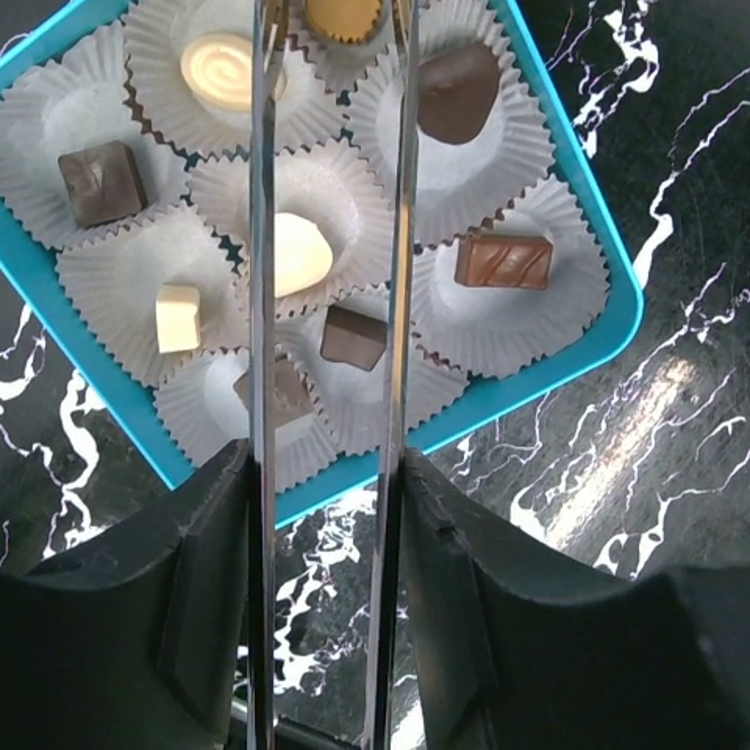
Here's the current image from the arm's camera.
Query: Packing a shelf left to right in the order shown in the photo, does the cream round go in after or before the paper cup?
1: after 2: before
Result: 2
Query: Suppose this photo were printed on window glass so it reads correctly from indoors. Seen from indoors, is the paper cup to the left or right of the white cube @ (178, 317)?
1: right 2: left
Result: 1
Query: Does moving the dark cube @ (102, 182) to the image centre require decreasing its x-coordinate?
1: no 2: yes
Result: 1
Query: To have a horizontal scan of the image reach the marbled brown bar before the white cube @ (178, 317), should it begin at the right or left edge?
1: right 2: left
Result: 1
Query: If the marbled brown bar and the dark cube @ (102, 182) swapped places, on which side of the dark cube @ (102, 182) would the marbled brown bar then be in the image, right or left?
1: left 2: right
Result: 1
